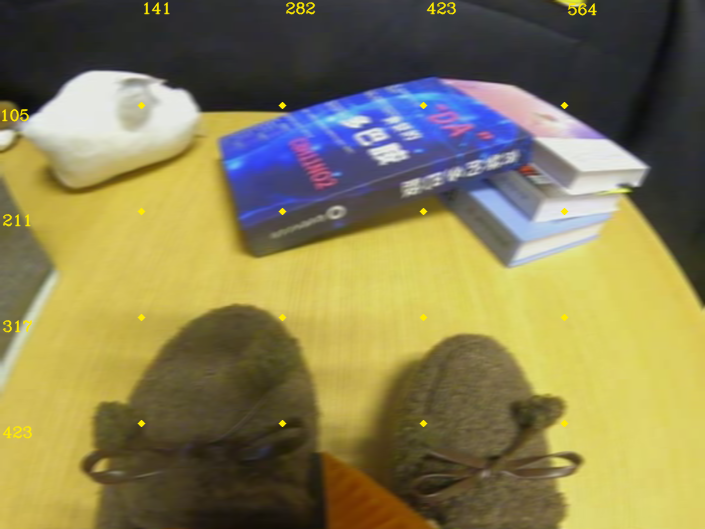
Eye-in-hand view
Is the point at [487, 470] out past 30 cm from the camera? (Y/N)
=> N.
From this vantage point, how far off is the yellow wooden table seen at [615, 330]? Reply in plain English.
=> Roughly 30.2 cm.
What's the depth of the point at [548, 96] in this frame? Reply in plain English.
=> Estimated at 64.1 cm.
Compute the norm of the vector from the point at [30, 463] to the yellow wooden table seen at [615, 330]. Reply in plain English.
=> Roughly 46.0 cm.
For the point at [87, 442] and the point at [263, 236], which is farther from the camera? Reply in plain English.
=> The farther one is the point at [263, 236].
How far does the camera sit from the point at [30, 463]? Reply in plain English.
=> Maybe 16.0 cm.
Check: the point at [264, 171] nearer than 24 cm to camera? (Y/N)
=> N.
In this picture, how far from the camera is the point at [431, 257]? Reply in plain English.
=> It's about 34.1 cm away.
